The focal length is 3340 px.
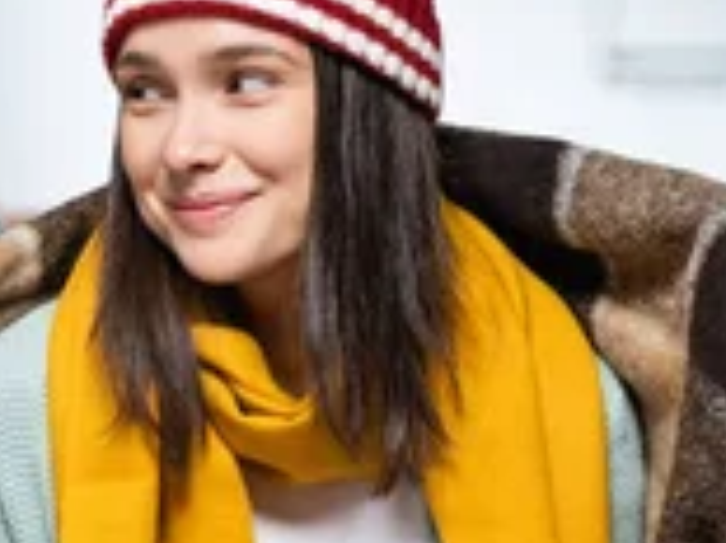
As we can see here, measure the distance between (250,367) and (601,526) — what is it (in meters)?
0.20

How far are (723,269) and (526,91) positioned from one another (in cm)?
308

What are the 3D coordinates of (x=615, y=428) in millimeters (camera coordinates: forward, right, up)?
(1717, 130, -81)

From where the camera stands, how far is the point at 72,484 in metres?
1.69

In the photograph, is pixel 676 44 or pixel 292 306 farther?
pixel 676 44

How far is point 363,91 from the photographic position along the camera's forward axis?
1.65 metres

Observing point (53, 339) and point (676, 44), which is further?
point (676, 44)

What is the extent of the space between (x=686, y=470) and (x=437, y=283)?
16cm

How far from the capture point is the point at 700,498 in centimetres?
167

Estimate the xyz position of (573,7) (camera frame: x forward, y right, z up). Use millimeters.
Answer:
(4736, 299, 375)

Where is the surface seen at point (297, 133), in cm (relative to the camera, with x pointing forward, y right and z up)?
(164, -3, 7)

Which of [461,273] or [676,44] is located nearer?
[461,273]

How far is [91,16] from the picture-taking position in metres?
4.69

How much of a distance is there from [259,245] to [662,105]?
3129 millimetres

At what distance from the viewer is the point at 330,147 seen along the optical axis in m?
1.66

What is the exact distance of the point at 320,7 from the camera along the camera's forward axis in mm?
1628

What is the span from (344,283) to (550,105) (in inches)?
122

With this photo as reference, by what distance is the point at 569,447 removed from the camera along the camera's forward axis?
66.5 inches

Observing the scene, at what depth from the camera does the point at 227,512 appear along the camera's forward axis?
1701 millimetres

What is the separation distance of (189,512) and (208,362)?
0.08 meters

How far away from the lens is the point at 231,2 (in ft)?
5.32
